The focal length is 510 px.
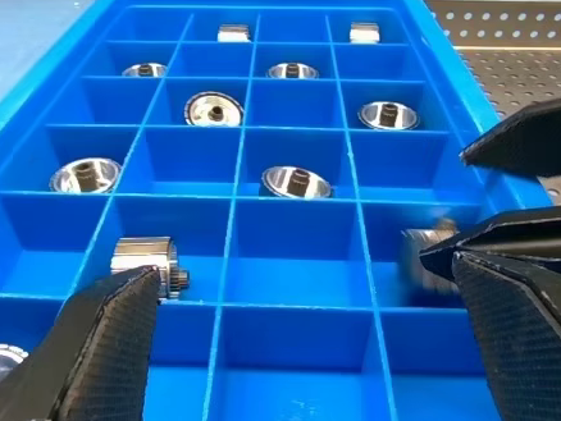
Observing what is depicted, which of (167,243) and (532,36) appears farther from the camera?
(532,36)

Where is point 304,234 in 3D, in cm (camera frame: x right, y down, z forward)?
(1.0, 1.0, 21.5)

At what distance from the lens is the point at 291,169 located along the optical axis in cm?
23.2

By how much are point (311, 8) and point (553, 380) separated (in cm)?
33.5

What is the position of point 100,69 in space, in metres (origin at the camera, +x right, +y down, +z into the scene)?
(-0.114, -0.090, 0.314)

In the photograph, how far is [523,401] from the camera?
8.1 centimetres

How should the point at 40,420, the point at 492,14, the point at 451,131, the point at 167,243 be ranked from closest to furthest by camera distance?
the point at 40,420, the point at 167,243, the point at 451,131, the point at 492,14

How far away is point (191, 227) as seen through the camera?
212 mm

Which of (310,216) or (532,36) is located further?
(532,36)

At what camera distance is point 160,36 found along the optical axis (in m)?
0.370

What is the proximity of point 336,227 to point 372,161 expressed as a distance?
59 mm

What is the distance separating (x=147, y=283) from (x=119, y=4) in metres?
0.315

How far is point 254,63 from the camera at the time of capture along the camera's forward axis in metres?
0.304

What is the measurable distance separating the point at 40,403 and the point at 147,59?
0.304m

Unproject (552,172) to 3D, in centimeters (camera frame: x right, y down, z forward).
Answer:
(9.5, -1.3, 17.9)

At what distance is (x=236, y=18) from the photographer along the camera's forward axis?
36.1 cm

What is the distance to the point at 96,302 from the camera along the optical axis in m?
0.079

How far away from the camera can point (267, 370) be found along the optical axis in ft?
0.596

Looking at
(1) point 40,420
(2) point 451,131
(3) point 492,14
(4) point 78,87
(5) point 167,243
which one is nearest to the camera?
(1) point 40,420

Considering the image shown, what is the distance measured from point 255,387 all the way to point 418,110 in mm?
187

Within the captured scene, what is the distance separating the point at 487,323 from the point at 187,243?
0.478 ft

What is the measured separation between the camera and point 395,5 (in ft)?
1.182

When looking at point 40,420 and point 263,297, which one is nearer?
point 40,420
